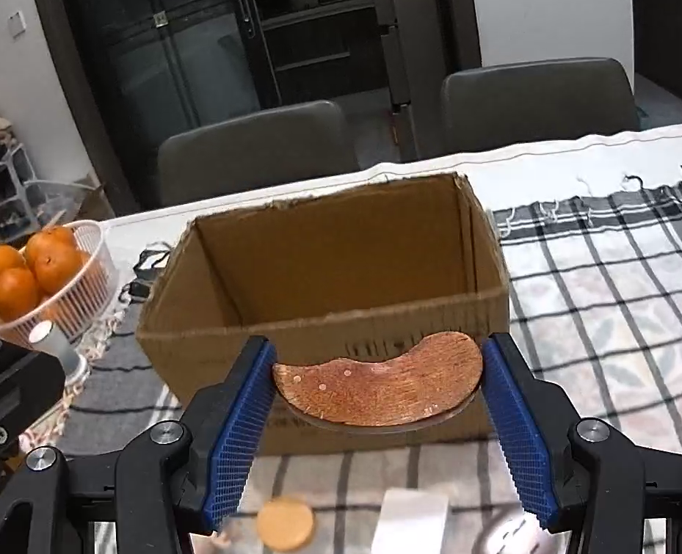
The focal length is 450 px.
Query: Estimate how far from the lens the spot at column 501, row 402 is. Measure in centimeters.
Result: The camera is 9.2 cm from the spot at column 501, row 402.
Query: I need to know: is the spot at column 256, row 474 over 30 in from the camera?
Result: No
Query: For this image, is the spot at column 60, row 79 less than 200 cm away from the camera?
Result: Yes
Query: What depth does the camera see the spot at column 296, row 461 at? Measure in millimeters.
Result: 343 mm, roughly.
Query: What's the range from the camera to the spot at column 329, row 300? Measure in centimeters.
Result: About 41.8 cm from the camera.
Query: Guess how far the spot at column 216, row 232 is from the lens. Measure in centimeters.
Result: Depth: 37.6 cm.
